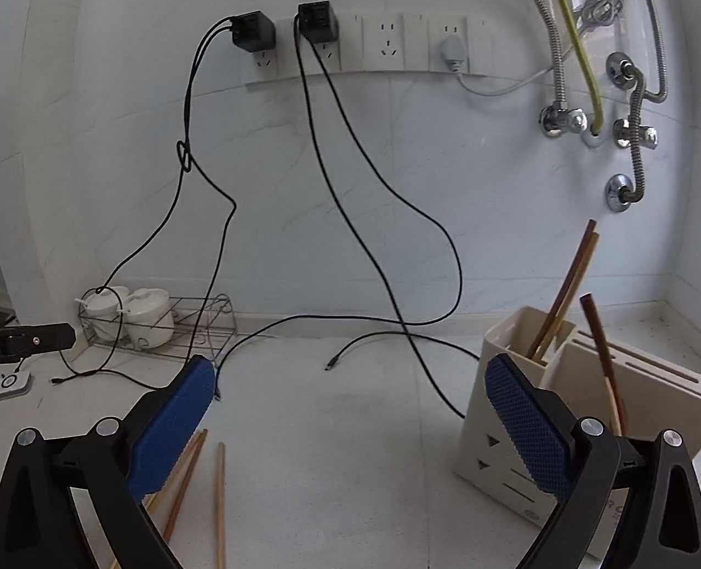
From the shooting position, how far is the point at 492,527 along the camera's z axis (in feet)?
0.75

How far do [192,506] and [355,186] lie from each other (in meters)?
0.44

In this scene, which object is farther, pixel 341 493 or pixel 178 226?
pixel 178 226

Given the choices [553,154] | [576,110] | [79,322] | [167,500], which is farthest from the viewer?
[79,322]

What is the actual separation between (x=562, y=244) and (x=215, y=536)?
1.930 ft

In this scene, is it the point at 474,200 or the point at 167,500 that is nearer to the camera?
the point at 167,500

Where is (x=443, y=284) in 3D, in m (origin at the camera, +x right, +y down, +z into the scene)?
(0.142, 0.001, 0.499)

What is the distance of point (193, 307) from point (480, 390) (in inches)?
19.29

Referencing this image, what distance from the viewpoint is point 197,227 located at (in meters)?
0.50

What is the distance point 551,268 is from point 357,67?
419mm

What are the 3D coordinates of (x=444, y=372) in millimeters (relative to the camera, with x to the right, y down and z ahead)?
(131, 123, 445)

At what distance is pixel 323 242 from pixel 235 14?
0.38 m

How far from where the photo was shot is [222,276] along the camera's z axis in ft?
1.73

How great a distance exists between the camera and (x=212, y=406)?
0.40m

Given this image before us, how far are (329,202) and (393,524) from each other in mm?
403

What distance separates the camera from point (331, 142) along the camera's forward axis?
42.5 cm

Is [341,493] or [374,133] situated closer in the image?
[341,493]

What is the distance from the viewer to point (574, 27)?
0.27 metres

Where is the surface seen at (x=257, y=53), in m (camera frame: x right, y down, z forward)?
(-0.128, -0.315, 0.369)

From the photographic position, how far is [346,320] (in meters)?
0.53

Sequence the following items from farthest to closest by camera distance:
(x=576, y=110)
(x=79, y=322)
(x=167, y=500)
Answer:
1. (x=79, y=322)
2. (x=576, y=110)
3. (x=167, y=500)

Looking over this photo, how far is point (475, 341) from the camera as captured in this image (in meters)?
0.50

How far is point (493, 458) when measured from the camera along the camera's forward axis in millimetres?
244
